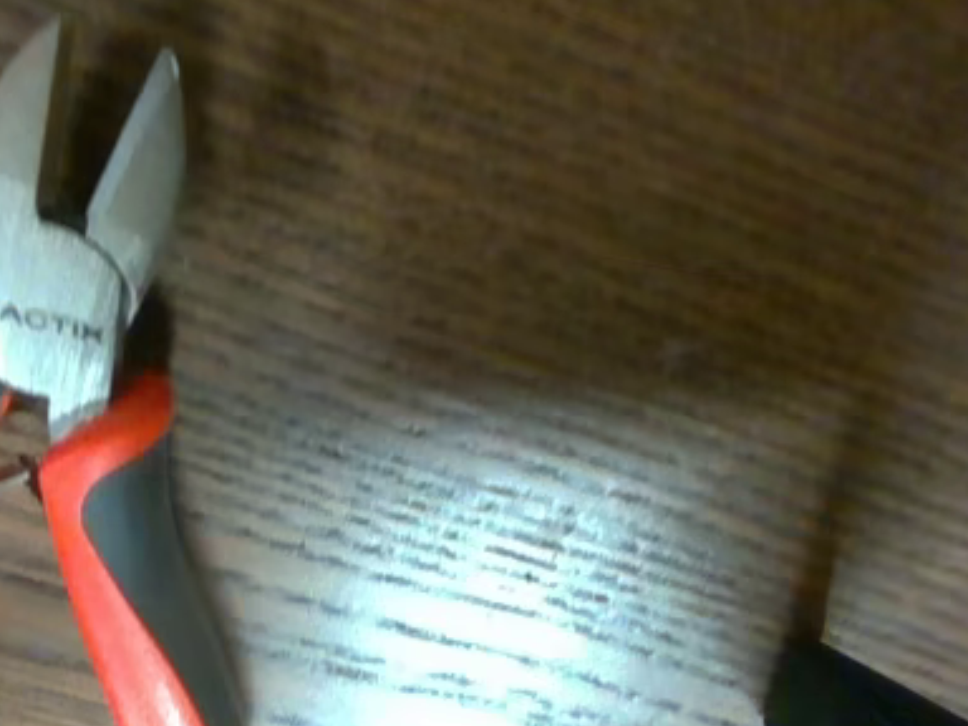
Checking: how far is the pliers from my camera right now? 0.07 metres
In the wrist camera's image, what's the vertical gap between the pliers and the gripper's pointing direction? 0.05 metres up
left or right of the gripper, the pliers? left
